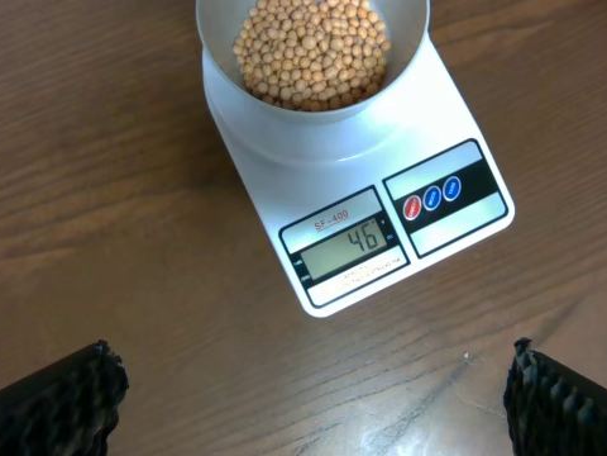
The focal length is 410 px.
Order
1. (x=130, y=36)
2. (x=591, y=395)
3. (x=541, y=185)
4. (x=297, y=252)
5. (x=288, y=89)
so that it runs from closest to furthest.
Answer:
1. (x=591, y=395)
2. (x=288, y=89)
3. (x=297, y=252)
4. (x=541, y=185)
5. (x=130, y=36)

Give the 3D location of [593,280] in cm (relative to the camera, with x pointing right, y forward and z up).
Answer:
(19.5, 26.7, -3.5)

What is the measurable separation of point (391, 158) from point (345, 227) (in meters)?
0.052

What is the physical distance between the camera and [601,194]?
0.901 ft

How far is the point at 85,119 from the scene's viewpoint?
0.290 m

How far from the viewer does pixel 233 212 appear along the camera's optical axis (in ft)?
0.916

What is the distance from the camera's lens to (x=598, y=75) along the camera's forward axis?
28.6 cm

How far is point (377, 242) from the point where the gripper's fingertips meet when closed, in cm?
17.0

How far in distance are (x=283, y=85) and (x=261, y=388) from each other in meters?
0.187

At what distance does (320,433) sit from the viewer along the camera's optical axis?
25.8 centimetres

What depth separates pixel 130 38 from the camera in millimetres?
298

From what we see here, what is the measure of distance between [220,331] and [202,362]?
23 mm

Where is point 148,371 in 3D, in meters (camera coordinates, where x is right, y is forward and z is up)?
(-0.099, 0.266, -0.092)

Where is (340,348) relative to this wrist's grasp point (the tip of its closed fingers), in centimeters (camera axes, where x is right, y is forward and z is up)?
(2.2, 17.0, -4.4)

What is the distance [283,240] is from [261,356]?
7.8cm

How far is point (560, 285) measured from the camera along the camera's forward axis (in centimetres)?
26.7

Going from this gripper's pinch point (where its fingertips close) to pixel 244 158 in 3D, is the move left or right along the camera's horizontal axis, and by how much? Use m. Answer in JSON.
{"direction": "left", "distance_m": 0.039}

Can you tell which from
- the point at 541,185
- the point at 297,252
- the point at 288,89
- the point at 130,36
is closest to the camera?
the point at 288,89

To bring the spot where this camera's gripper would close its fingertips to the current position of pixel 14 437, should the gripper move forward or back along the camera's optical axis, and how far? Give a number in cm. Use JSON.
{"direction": "back", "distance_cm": 2.8}

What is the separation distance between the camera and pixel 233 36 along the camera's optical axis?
0.792 ft

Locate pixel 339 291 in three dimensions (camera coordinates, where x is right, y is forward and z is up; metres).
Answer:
(0.022, 0.255, -0.040)

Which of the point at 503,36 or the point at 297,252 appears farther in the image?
the point at 503,36

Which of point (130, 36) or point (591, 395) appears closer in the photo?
point (591, 395)

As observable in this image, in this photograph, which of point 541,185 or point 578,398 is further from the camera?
point 541,185

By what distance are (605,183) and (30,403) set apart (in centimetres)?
33.3

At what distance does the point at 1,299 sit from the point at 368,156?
0.257m

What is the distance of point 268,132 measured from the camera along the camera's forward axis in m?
0.243
